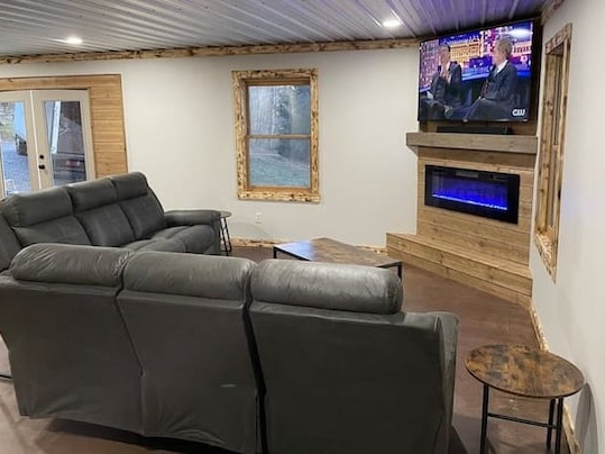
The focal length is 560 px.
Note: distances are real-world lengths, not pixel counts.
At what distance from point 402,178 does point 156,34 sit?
120 inches

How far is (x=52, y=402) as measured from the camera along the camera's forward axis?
284 centimetres

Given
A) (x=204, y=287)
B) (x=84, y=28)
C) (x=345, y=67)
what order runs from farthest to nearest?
(x=345, y=67) → (x=84, y=28) → (x=204, y=287)

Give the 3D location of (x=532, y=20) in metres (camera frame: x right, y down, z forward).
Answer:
(1.95, -1.75, 4.69)

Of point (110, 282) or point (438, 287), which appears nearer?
point (110, 282)

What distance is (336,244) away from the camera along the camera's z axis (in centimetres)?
513

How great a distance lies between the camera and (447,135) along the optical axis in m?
5.64

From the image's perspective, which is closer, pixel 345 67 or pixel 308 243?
pixel 308 243

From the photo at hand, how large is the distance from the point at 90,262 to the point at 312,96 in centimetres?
451

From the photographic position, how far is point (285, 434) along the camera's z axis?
249 cm

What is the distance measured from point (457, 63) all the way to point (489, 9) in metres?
0.93

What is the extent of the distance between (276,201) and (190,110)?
1.59 meters

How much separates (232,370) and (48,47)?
568 cm

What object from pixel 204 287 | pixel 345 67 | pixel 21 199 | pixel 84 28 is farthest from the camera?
pixel 345 67

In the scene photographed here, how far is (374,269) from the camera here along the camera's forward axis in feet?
7.29

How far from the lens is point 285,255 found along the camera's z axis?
5.39 meters

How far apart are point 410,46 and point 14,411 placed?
5036 millimetres

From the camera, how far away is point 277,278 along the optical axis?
7.43 ft

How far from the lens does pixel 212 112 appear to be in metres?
7.02

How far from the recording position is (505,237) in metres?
5.20

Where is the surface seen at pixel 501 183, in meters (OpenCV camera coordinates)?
(1.87, -0.41, 5.19)

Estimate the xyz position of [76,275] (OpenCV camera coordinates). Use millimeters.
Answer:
(-1016, 220, 2544)

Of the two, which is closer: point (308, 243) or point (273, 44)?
point (308, 243)
